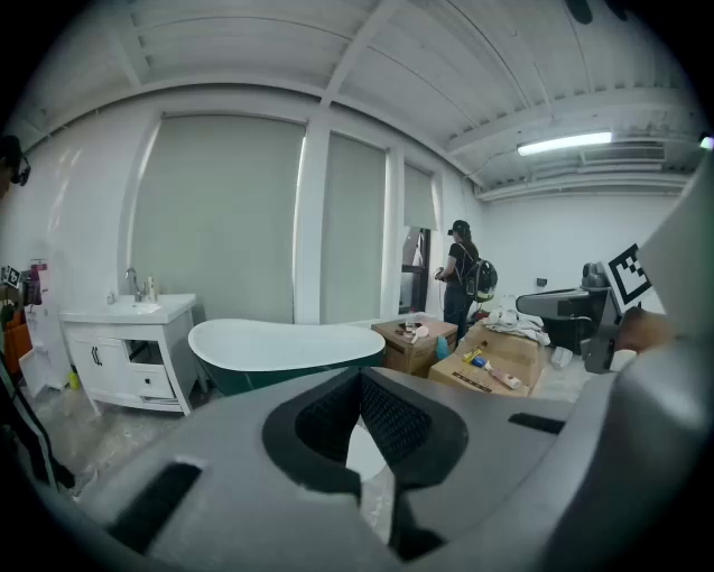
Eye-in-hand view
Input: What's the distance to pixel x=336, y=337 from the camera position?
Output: Roughly 144 centimetres.
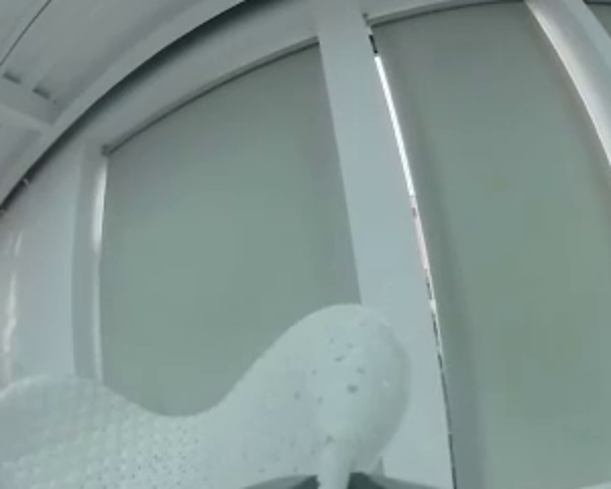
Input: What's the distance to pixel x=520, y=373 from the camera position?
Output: Roughly 81 centimetres.
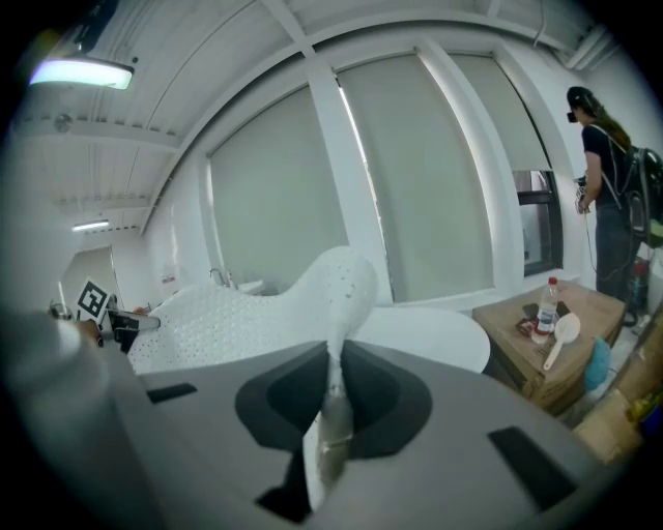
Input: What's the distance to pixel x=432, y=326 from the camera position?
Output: Roughly 73 centimetres.
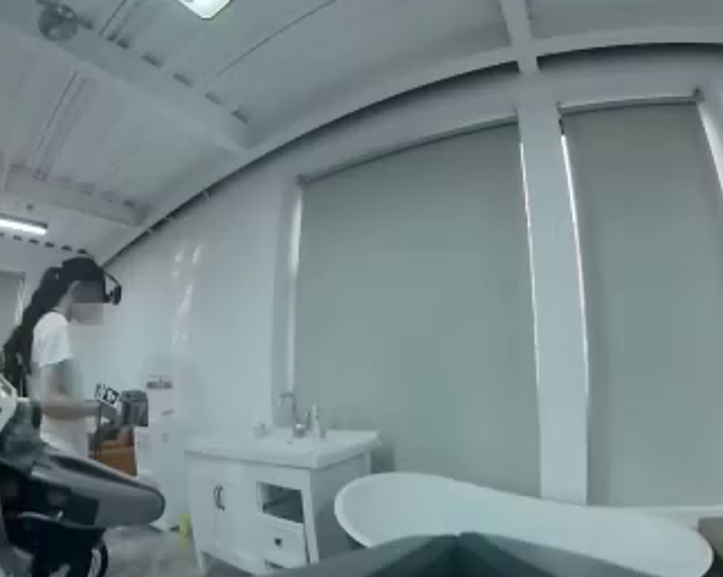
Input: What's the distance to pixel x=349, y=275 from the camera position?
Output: Roughly 219 centimetres.
